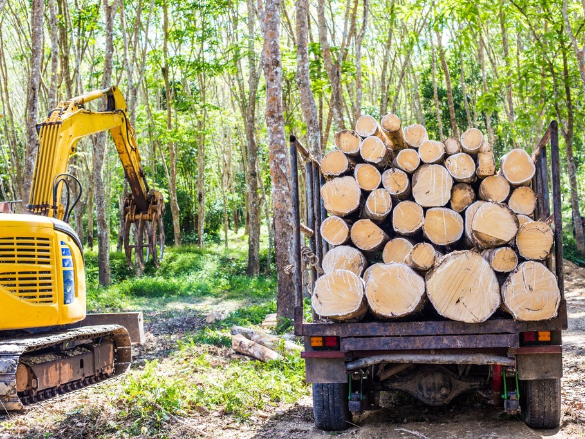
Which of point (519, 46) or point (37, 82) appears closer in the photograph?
point (37, 82)

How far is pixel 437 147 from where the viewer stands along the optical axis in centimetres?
593

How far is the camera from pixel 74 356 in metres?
7.30

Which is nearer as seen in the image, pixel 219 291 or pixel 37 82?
pixel 37 82

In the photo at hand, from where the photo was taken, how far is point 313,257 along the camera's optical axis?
604 centimetres

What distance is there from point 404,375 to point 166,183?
1059 inches

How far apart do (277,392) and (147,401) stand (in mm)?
1415

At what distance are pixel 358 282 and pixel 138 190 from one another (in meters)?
5.00

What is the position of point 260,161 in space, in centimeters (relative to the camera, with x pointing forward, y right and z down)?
(3600, -175, -319)

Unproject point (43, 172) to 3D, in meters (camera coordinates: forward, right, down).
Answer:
(7.55, -2.89, -0.54)

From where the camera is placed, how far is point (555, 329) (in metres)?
5.06

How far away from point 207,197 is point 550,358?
1257 inches

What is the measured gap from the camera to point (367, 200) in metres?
6.00

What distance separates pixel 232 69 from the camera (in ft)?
71.9

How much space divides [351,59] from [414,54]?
32.4 ft

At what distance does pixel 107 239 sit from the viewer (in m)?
18.5

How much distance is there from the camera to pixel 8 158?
33536 mm

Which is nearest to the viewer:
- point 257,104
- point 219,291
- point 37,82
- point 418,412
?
point 418,412

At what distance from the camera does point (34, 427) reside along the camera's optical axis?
19.3 ft

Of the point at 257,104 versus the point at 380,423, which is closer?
the point at 380,423

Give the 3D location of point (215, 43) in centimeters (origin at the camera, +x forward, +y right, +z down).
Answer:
(2310, -274, -625)

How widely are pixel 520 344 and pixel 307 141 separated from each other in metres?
9.41

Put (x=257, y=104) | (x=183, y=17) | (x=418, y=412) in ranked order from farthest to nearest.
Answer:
(x=257, y=104) > (x=183, y=17) > (x=418, y=412)
